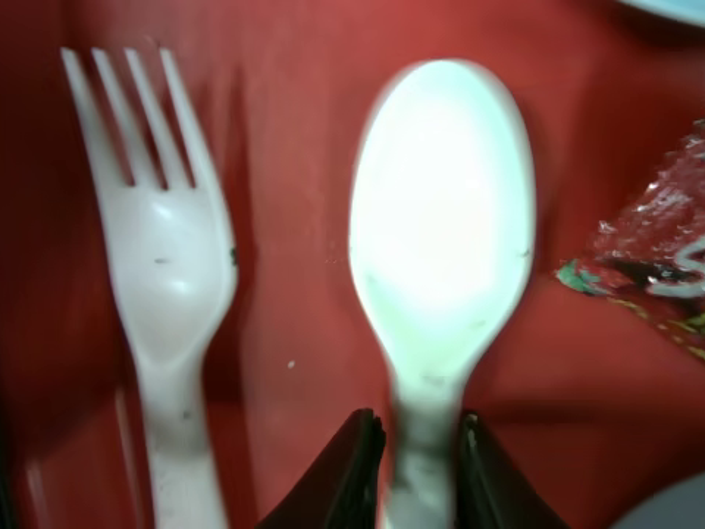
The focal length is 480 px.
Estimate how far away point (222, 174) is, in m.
0.09
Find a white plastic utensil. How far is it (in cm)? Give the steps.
Location: (165, 225)
Edges: (115, 295), (236, 270)
Span in the image = √((236 − 115)² + (295 − 270)²) = 124 px
Physical span ≈ 2.5 cm
Distance = focal length × physical span / span in the image = 480 × 2.5 / 124 = 9.7 cm
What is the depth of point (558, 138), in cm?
8.9
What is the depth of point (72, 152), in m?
0.09
